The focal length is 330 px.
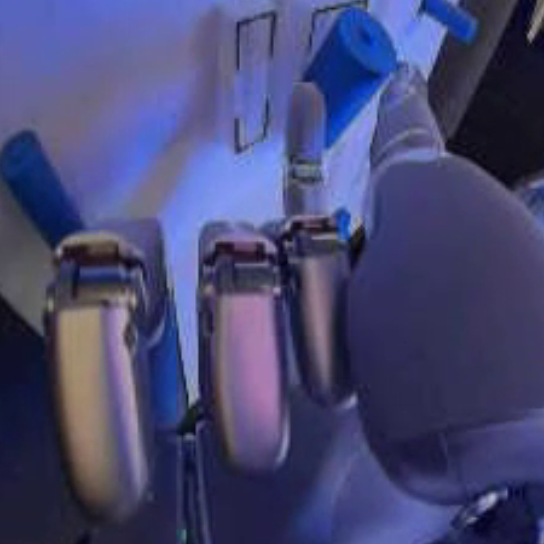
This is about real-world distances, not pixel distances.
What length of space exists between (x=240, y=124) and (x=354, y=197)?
9.28 inches

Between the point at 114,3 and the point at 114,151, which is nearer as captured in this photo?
the point at 114,3

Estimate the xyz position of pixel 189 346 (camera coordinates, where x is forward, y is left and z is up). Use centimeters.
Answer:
(26.6, 6.7, -4.9)

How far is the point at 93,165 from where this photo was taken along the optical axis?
0.12m

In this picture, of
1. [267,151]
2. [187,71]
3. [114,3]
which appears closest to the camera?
[114,3]

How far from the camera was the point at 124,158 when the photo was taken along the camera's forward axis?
0.12 m

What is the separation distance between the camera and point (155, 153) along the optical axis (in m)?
0.13

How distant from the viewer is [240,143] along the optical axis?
0.15 m

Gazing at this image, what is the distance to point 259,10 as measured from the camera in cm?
10.7

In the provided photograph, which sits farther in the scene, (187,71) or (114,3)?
(187,71)

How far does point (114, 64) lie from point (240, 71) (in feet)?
0.16

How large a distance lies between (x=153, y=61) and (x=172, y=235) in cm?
8.3

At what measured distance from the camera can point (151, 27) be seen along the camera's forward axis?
96 millimetres

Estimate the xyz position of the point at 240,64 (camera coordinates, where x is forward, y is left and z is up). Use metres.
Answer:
(0.119, 0.015, 0.064)

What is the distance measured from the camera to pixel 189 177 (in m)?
0.16

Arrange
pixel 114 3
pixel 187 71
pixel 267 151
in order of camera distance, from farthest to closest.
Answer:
1. pixel 267 151
2. pixel 187 71
3. pixel 114 3

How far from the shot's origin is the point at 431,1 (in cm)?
17.6

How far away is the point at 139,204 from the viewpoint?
5.69 inches

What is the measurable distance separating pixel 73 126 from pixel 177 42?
44 mm

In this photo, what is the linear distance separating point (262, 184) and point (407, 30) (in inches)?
5.74

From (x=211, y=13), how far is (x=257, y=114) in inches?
1.81

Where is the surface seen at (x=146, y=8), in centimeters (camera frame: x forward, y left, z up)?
(9.1, 4.6, 6.6)
